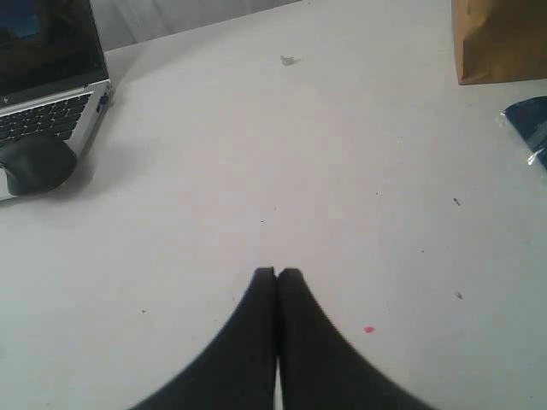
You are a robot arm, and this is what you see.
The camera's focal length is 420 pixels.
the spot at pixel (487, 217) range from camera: 239 millimetres
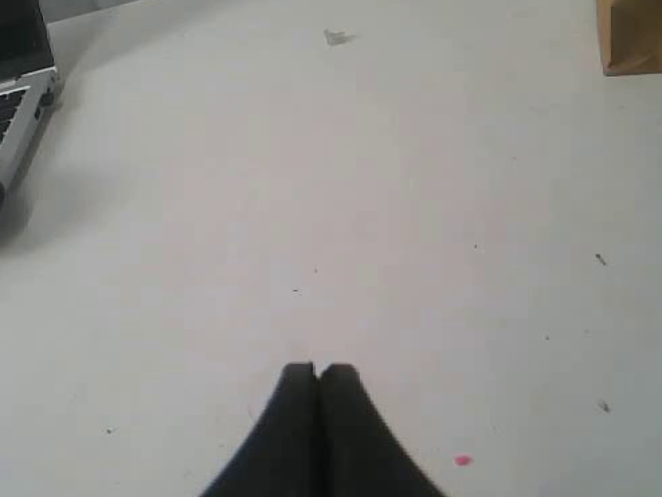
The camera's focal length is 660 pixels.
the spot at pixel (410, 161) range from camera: 325 millimetres
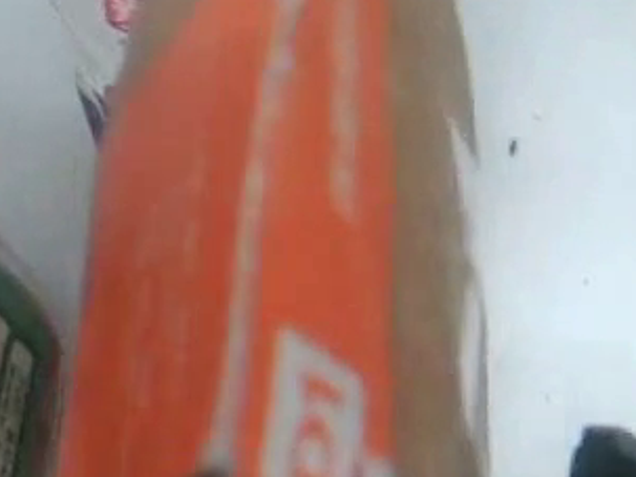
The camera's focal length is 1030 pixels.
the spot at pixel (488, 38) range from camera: 257 millimetres
